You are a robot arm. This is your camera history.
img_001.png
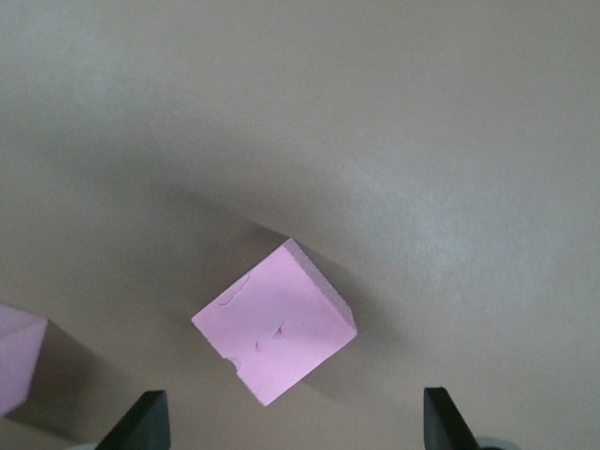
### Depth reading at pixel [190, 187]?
approximately 28.1 centimeters

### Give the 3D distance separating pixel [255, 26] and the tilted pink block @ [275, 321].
approximately 18.1 centimeters

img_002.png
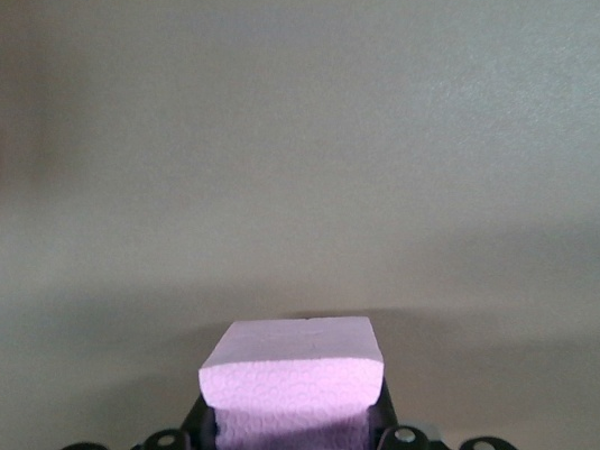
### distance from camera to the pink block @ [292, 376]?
approximately 12.9 centimeters

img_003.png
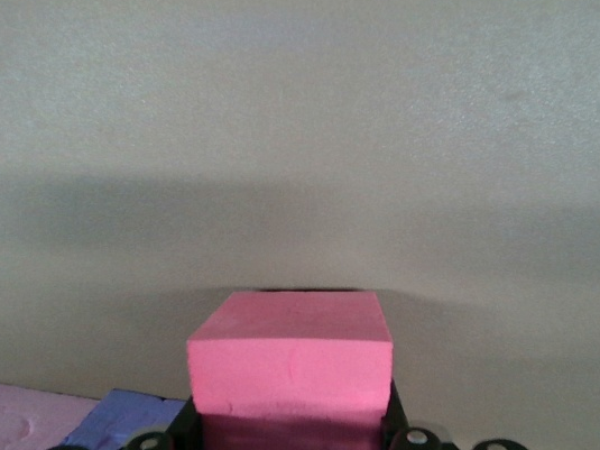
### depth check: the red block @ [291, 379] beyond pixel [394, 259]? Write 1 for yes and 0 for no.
0

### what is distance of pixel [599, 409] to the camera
approximately 18.8 centimeters

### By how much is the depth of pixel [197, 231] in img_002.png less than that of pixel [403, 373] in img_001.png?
4.4 centimeters

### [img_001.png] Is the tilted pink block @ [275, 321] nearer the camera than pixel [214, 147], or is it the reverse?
the tilted pink block @ [275, 321]

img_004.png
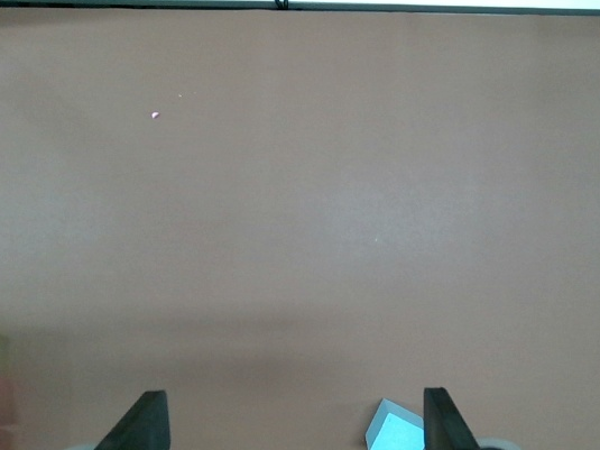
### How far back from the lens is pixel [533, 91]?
approximately 62.1 centimeters

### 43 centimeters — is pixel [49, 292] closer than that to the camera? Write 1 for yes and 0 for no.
0

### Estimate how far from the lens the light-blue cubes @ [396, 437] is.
approximately 53.5 centimeters

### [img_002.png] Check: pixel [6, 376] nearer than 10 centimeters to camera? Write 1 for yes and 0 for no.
0

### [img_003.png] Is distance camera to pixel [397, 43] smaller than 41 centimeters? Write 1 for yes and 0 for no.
1

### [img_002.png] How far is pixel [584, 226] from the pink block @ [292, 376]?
approximately 17.2 centimeters

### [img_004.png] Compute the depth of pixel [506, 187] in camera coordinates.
approximately 61.3 centimeters

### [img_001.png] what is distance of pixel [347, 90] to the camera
approximately 26.9 centimeters

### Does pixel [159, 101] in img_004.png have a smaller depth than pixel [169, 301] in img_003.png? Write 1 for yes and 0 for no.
0

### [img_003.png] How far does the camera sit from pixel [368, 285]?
approximately 19.0 centimeters

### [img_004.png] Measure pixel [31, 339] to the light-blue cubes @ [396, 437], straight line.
approximately 52.7 centimeters

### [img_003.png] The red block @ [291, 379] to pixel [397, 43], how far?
approximately 13.4 centimeters

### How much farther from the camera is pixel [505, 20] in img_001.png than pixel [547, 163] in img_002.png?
5.0 centimeters

